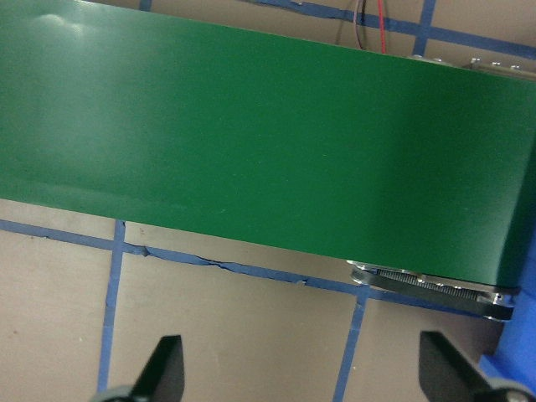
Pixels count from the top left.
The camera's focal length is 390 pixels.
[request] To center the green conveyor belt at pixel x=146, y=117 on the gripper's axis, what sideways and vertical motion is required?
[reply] 10.2 cm left, then 10.6 cm up.
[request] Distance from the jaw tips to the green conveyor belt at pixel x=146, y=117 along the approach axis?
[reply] 13.1 cm.
